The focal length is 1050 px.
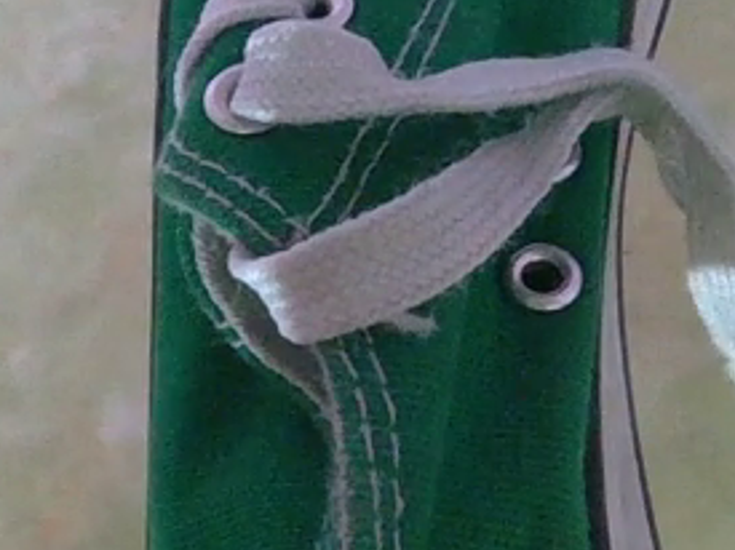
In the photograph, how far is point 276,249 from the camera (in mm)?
92

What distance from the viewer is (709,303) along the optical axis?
0.262 meters

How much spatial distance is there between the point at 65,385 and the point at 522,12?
246 millimetres

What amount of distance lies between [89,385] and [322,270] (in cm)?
24.9

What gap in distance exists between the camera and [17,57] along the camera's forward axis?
1.247 feet

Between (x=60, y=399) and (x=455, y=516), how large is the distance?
250 millimetres

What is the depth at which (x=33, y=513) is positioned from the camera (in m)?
0.313

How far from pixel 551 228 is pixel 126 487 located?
0.746 ft

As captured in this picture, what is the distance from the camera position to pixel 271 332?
3.63 inches

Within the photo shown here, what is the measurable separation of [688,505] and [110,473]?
0.540 ft

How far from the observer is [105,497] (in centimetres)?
30.6

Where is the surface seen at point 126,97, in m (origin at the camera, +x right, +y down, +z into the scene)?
(-0.080, -0.059, 0.355)

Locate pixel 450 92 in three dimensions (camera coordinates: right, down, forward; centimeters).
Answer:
(0.8, -1.7, 9.9)

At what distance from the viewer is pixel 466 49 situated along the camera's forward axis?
10.7 cm

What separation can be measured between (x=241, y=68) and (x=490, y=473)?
44 millimetres

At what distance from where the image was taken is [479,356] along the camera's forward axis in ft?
0.335

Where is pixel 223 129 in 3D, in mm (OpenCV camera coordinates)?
(-13, -13, 97)

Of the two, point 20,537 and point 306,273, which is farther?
point 20,537

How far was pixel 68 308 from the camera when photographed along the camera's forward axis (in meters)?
0.334
